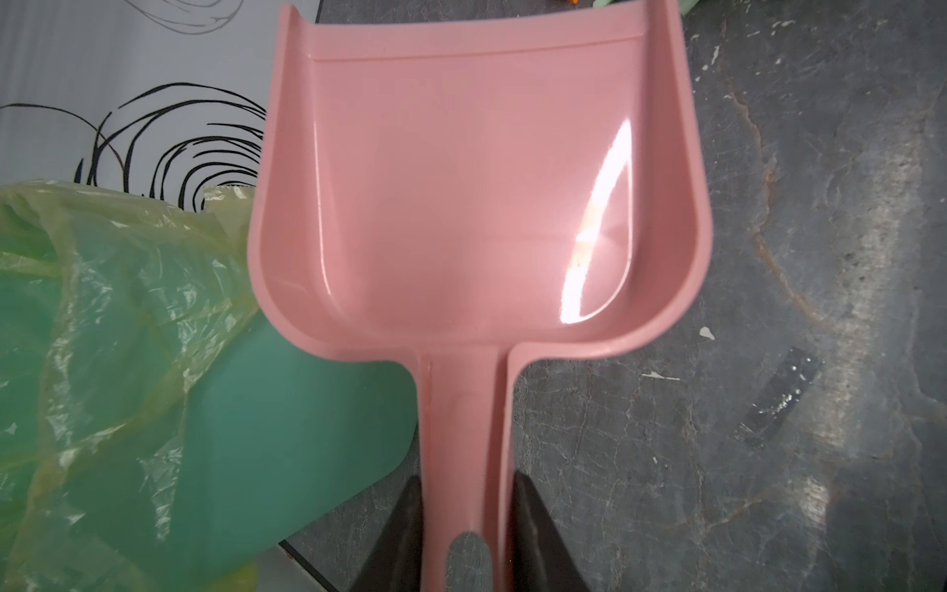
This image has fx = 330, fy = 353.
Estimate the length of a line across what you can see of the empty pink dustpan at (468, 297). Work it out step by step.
Actual size: about 12.2 cm
Edges: (258, 301), (697, 293)
Apparent size = sqrt((697 - 258)^2 + (301 - 293)^2) = 439 px
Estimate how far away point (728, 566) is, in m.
0.230
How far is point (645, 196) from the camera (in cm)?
11.7
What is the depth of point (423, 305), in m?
0.129
